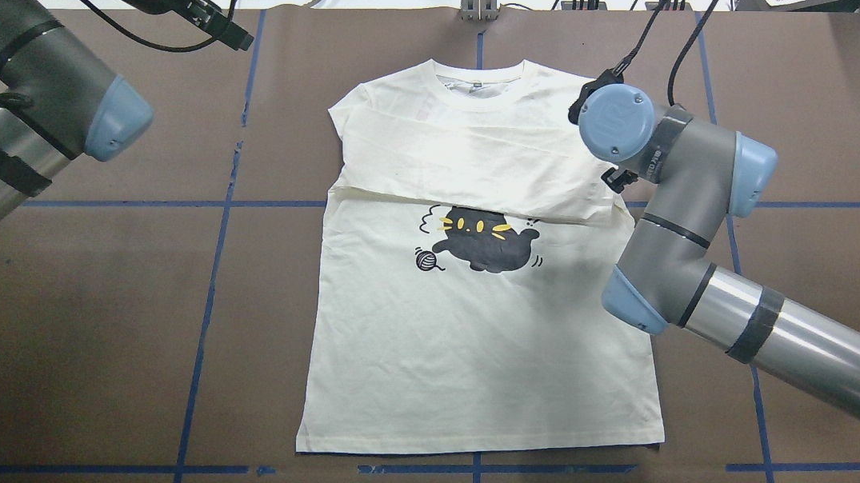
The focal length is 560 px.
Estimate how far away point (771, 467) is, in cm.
76.2
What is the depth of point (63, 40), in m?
0.51
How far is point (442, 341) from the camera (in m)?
0.82
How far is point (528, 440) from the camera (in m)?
0.77
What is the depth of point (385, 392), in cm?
79.1
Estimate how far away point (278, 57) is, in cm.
98.5
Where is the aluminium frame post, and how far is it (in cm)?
(478, 1), 99.1 cm
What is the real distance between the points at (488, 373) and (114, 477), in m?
0.52
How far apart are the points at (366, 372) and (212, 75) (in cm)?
60.4
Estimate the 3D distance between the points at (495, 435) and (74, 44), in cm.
63.4
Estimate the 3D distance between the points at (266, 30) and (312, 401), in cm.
68.1
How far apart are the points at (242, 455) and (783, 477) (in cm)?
73.7
